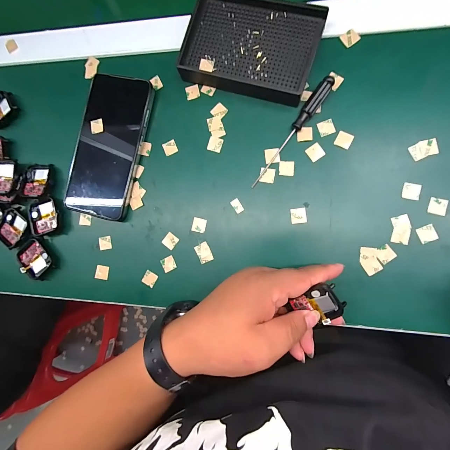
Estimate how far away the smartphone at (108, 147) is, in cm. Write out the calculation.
Edge pixels: (127, 77), (91, 215)
Physical span parallel to the image plane ~ 16.7 cm
Span in pixels = sqrt((127 - 91)**2 + (215 - 77)**2) = 143 px
Focal length ~ 250 px
Distance = focal length * physical span / span in pixels = 250 * 16.7 / 143 = 29.2 cm
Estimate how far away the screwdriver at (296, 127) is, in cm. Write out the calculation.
Edge pixels: (331, 75), (253, 188)
Physical span parallel to the image plane ~ 14.2 cm
Span in pixels = sqrt((331 - 253)**2 + (188 - 75)**2) = 137 px
Distance = focal length * physical span / span in pixels = 250 * 14.2 / 137 = 25.9 cm
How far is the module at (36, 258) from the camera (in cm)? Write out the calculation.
Edge pixels: (44, 246), (20, 271)
Physical span parallel to the image plane ~ 4.2 cm
Span in pixels = sqrt((44 - 20)**2 + (271 - 246)**2) = 35 px
Distance = focal length * physical span / span in pixels = 250 * 4.2 / 35 = 30.0 cm
